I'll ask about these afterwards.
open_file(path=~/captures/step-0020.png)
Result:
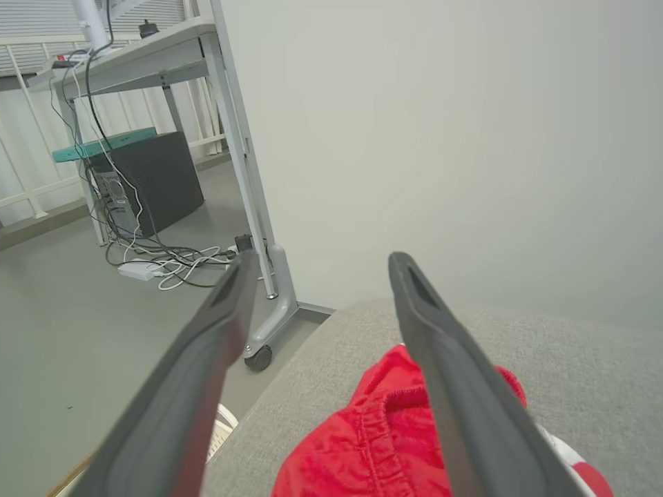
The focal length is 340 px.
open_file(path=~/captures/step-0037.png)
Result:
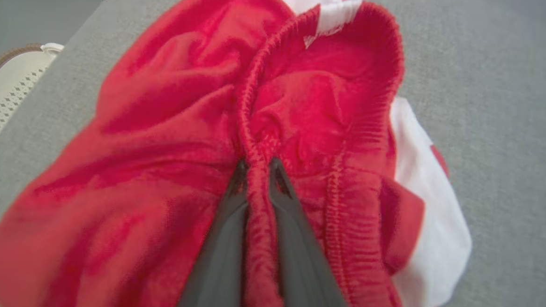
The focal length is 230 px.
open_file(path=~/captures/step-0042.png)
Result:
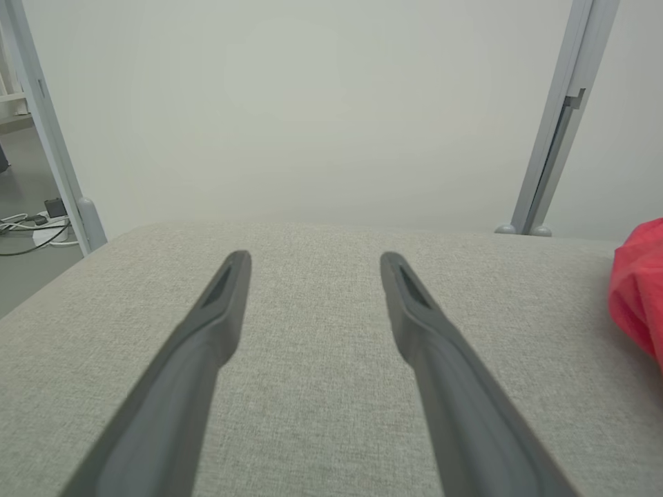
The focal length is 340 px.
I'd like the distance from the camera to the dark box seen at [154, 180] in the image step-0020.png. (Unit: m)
1.682
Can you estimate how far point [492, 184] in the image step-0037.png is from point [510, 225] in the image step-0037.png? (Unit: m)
0.020
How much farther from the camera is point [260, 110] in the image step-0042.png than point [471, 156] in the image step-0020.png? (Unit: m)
0.099
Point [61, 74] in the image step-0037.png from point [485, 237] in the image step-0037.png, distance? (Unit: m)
0.250
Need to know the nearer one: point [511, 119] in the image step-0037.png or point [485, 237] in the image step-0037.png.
point [485, 237] in the image step-0037.png
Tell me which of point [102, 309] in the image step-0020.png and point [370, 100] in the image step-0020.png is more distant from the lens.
point [102, 309] in the image step-0020.png
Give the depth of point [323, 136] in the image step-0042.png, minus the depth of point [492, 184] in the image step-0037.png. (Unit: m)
0.532
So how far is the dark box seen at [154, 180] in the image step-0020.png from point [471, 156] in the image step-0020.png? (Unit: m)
1.612
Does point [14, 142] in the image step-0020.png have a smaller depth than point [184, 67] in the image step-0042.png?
No
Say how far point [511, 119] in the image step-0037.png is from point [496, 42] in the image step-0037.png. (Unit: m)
0.060
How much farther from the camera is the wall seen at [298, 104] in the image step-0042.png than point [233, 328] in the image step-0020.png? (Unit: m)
0.540
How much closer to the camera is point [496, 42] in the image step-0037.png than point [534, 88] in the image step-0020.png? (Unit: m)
0.308
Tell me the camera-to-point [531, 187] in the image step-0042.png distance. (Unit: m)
0.648
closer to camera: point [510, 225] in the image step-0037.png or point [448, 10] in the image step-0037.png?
point [510, 225] in the image step-0037.png
